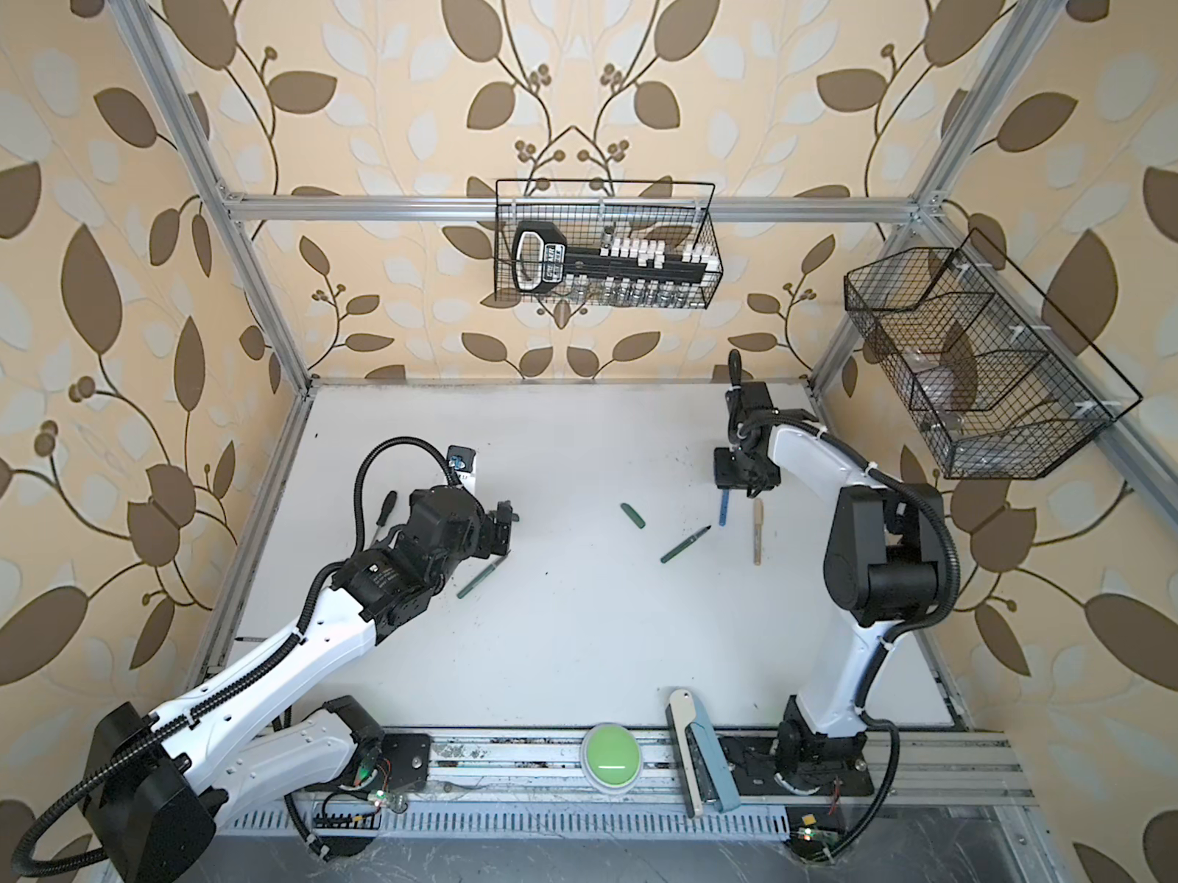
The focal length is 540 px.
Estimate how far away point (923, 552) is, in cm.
52.7
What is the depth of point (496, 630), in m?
0.945
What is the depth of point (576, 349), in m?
1.199
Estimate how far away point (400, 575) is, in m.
0.558
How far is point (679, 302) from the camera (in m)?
0.900
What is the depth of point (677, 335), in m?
1.163
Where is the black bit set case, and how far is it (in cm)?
(617, 271), 84.6 cm
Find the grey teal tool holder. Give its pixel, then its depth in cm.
(704, 776), 71.8 cm
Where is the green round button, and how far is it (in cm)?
(611, 761), 73.3 cm
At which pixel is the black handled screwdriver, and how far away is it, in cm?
(382, 517), 99.8 cm
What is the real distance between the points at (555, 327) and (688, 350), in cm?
30.1
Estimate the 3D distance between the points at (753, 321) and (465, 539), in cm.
83.0
